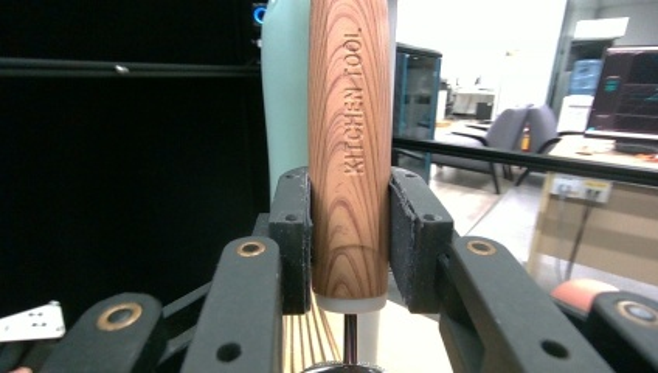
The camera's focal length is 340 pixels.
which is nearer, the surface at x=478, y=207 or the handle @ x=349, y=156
Should be the handle @ x=349, y=156.
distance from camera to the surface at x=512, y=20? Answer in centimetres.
I'd say 402.7 cm.
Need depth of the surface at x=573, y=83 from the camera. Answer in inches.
Roughly 142.5 in from the viewpoint.
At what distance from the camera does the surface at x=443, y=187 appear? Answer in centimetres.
It's roughly 329.0 cm from the lens.
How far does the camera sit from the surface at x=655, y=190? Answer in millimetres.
That's 1133 mm.
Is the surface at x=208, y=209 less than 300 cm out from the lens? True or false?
True
